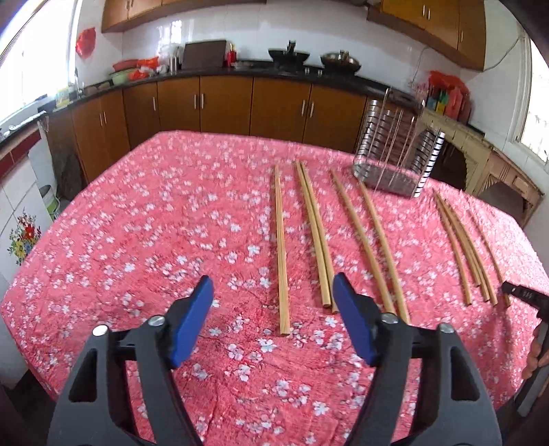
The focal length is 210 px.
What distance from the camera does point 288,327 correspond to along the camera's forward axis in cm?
14.1

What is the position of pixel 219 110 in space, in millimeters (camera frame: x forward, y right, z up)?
(1294, -380, 783)

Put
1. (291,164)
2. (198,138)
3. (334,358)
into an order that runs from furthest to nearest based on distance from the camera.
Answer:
(198,138), (291,164), (334,358)

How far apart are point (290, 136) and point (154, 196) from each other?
1.302 meters

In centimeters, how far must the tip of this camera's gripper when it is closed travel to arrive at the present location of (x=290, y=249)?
7.8

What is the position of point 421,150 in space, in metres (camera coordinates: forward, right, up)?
(0.279, 0.249, 0.122)

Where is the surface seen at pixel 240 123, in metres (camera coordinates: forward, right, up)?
(1.354, -0.235, 0.694)

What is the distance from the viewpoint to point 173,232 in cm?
20.4

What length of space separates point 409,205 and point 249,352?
322 mm

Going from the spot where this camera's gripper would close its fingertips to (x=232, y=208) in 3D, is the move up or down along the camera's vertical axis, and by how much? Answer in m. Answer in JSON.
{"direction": "up", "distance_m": 0.052}

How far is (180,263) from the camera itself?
178 mm

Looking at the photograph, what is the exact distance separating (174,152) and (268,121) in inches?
44.90

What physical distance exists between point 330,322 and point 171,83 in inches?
65.96

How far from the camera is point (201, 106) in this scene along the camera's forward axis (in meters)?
1.277

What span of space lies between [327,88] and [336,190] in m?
1.181

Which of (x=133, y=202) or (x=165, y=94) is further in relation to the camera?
(x=165, y=94)

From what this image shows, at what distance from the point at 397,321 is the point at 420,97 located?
2173mm

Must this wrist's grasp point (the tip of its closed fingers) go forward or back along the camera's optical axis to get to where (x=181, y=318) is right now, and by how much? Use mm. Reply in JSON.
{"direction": "back", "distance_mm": 56}

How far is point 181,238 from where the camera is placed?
200 millimetres

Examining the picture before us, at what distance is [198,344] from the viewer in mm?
127

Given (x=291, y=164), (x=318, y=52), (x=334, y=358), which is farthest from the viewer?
(x=318, y=52)

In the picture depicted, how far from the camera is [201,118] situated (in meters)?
1.342

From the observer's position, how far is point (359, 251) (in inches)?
8.38

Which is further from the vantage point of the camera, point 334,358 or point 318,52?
point 318,52

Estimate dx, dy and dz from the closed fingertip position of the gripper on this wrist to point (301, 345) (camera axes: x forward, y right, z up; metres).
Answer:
(0.005, 0.020, -0.054)

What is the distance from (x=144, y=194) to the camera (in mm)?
246

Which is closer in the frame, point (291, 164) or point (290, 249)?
point (290, 249)
